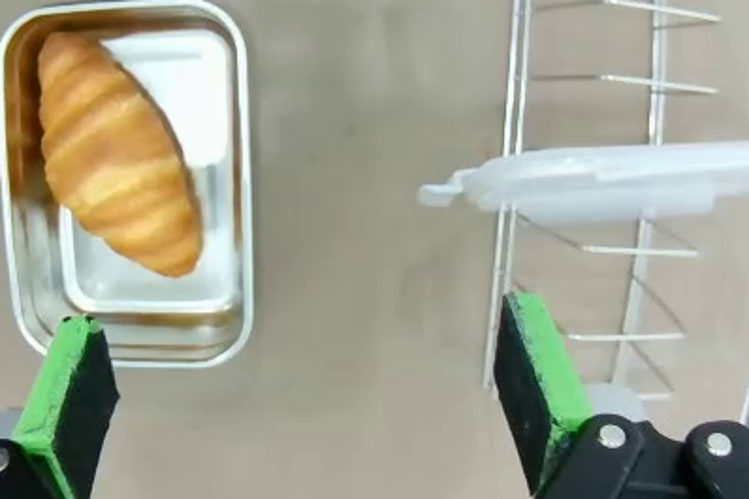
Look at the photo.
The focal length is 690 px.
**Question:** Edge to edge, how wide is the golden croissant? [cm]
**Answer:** ~6.9 cm

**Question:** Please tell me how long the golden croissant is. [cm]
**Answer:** ~13.2 cm

